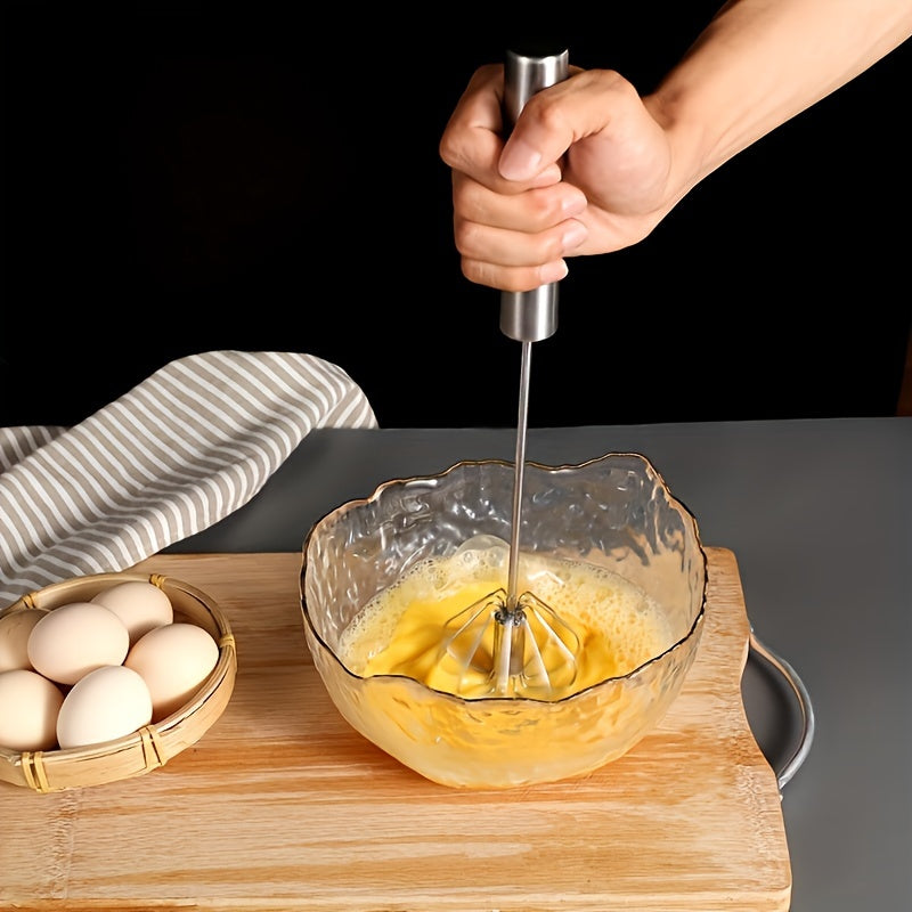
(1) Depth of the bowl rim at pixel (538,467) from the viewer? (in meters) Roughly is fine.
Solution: 1.05
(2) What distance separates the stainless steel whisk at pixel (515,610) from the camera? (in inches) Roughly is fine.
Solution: 38
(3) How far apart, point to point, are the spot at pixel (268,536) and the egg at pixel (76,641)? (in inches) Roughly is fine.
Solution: 8
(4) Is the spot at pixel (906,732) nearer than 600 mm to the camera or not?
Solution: no
